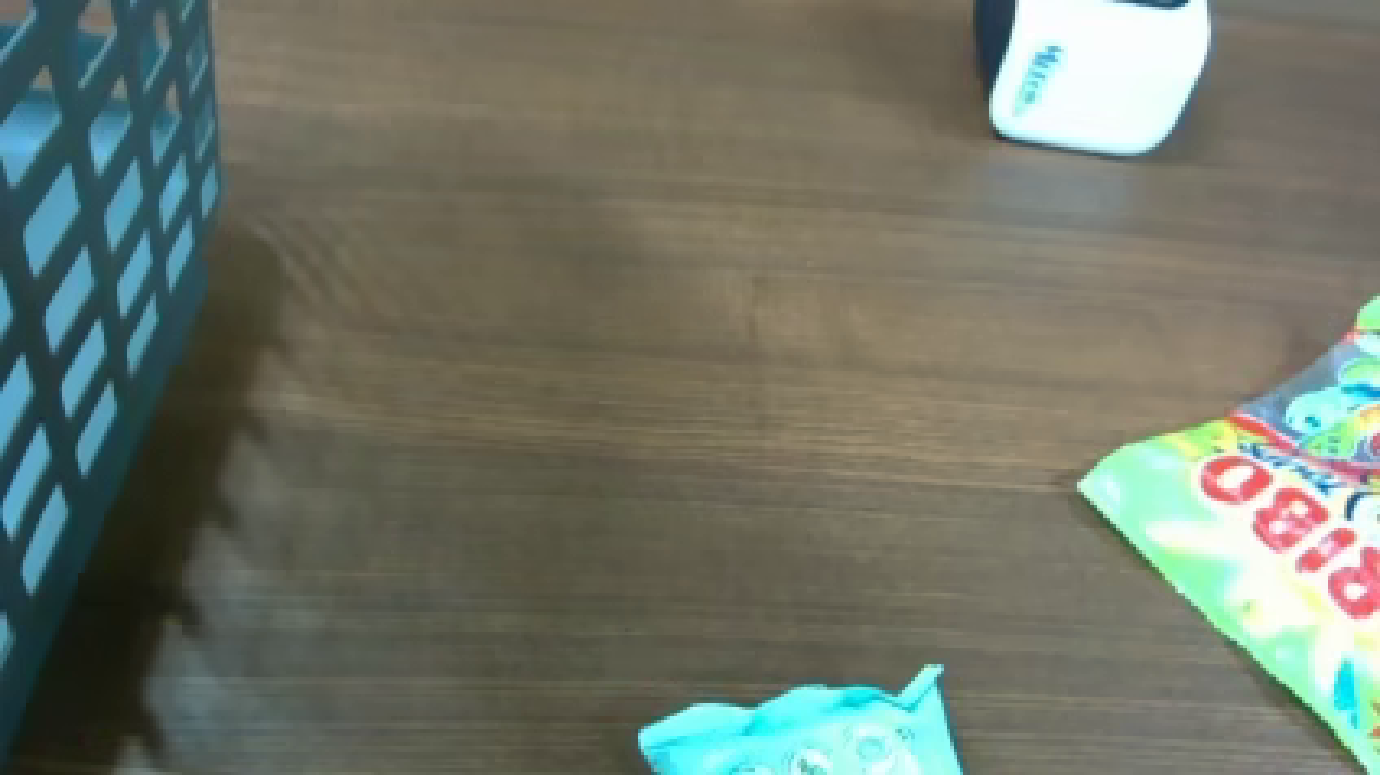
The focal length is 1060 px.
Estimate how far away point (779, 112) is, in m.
0.50
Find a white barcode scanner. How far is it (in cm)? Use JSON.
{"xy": [1095, 30], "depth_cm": 46.6}
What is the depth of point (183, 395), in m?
0.35
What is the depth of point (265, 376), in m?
0.36
